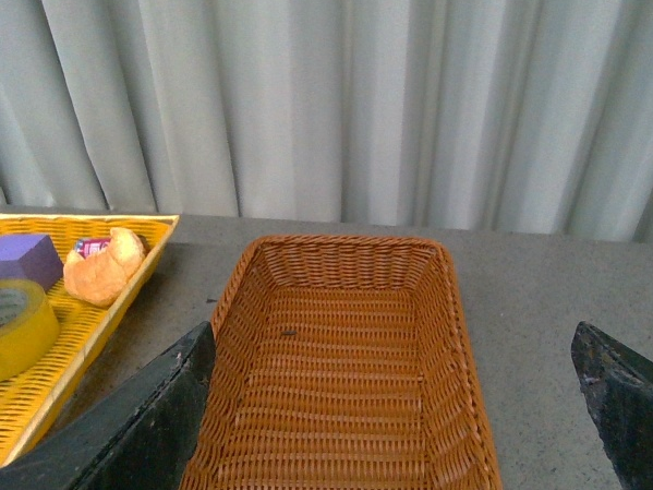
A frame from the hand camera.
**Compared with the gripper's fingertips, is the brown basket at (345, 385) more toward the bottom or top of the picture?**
Bottom.

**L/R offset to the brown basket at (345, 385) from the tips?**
13 millimeters left.

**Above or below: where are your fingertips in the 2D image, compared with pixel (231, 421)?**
Above.

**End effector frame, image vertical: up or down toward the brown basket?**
Down.

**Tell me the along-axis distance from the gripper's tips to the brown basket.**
Around 208 millimeters.

